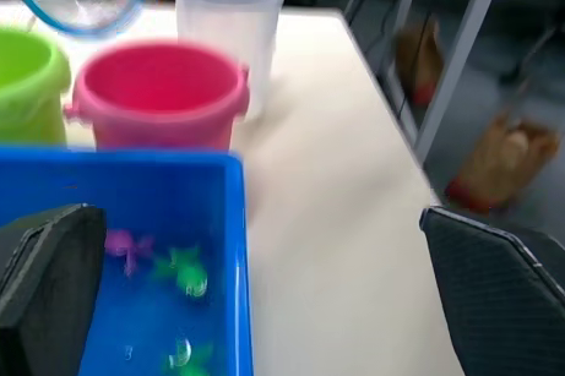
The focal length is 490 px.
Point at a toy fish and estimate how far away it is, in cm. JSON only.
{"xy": [183, 265], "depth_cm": 28.0}
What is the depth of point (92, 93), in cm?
30.5
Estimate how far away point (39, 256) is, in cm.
6.5
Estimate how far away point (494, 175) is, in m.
1.251
